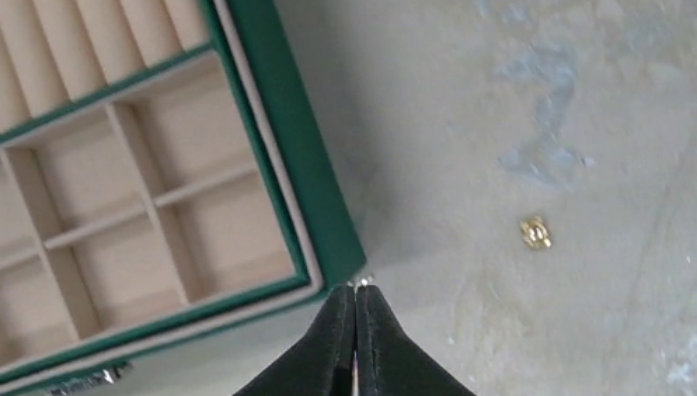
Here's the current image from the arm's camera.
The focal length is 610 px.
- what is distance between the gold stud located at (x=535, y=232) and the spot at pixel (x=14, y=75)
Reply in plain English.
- approx 0.213 m
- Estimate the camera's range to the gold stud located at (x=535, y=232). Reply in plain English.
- The gold stud located at (x=535, y=232) sits about 0.252 m away.
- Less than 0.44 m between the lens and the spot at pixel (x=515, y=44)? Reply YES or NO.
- YES.
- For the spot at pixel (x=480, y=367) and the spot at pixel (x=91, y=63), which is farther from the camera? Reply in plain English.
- The spot at pixel (x=480, y=367) is more distant.
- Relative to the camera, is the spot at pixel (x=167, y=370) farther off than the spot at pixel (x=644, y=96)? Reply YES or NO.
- YES.
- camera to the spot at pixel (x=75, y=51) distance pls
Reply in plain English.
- It's roughly 0.227 m from the lens.
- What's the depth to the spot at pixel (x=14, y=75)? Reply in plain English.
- Close to 0.234 m.
